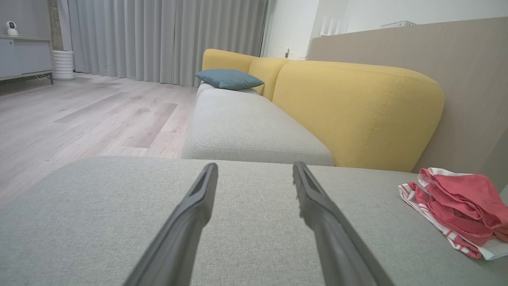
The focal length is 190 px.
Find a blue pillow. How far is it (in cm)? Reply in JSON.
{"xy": [231, 80], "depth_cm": 163.4}
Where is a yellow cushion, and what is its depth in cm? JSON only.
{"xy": [367, 107], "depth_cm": 66.8}
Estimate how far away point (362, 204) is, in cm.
37.2
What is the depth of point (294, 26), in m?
2.090
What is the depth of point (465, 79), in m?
0.637
